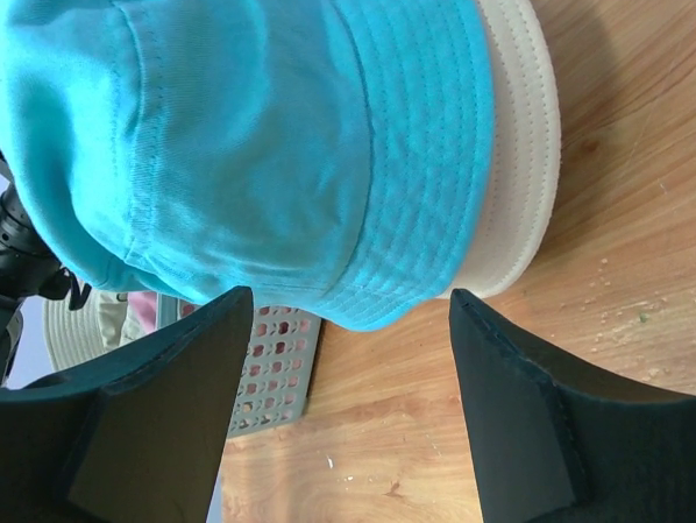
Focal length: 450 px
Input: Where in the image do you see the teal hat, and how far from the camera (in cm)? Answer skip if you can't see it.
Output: x=234, y=115, 15 centimetres
